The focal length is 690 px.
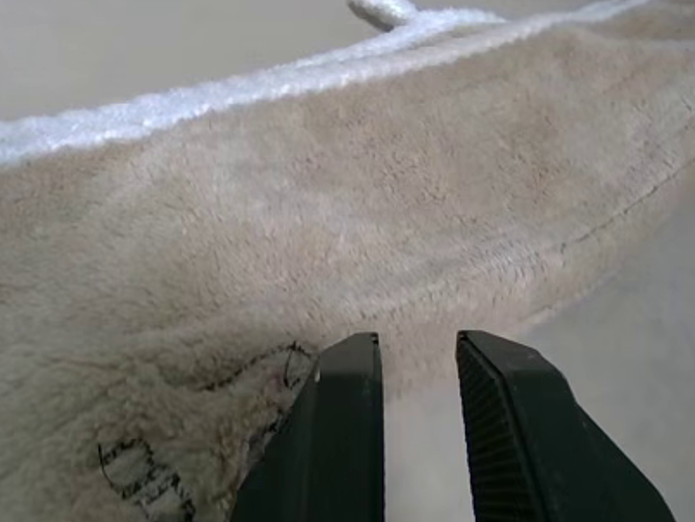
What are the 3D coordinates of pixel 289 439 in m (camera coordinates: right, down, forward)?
(-0.006, 0.018, 0.069)

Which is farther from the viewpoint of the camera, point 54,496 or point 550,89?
point 550,89

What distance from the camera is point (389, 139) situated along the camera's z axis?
166mm

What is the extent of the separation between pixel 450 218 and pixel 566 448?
0.293 feet

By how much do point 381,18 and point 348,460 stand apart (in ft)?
0.69

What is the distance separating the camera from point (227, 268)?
0.12 meters

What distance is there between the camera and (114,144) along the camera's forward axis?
0.445 feet

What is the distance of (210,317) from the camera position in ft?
0.37

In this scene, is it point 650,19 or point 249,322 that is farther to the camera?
point 650,19

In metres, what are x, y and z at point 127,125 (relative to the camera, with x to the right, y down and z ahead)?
(-0.045, -0.028, 0.141)

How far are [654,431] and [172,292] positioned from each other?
133 millimetres

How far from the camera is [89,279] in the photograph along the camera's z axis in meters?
0.11

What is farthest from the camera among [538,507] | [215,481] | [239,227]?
[239,227]

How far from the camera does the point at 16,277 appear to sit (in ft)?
0.36

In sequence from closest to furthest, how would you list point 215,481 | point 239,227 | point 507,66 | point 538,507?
point 538,507 → point 215,481 → point 239,227 → point 507,66

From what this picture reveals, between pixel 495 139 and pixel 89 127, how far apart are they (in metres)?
0.10

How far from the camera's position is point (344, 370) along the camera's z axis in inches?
3.17

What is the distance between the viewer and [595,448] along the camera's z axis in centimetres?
6.8

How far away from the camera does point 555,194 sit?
17.4cm

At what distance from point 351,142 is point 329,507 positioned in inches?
4.29

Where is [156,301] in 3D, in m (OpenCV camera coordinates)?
(-0.031, 0.007, 0.112)

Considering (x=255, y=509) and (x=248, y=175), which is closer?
(x=255, y=509)

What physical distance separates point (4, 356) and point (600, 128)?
16.7 centimetres
